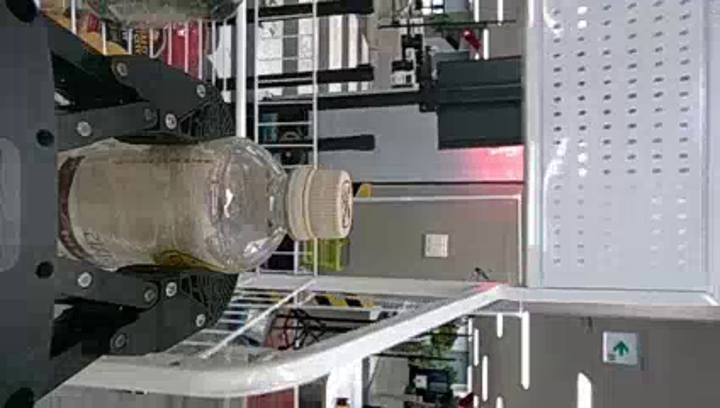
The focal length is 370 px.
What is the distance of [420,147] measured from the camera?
2.132 m

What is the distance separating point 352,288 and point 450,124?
43.15 inches

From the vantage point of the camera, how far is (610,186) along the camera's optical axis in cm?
39.2

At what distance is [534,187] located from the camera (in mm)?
403

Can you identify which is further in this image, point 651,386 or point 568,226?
point 651,386

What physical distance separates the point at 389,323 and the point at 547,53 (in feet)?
1.102

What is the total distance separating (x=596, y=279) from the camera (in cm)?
39.6

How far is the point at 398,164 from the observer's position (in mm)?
2146

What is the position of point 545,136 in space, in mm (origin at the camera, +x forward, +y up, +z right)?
(401, 72, 197)

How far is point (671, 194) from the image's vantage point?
1.255 ft

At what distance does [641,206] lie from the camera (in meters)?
0.387

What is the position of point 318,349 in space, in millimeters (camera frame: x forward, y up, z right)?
(221, -88, -28)

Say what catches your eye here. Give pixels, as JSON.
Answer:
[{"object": "clear bottle", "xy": [140, 204]}]

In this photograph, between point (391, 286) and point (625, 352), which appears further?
point (625, 352)

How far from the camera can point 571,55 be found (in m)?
0.396

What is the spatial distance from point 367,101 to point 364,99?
0.046 feet

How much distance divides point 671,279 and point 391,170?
179.3 cm

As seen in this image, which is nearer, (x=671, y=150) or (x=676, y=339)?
(x=671, y=150)
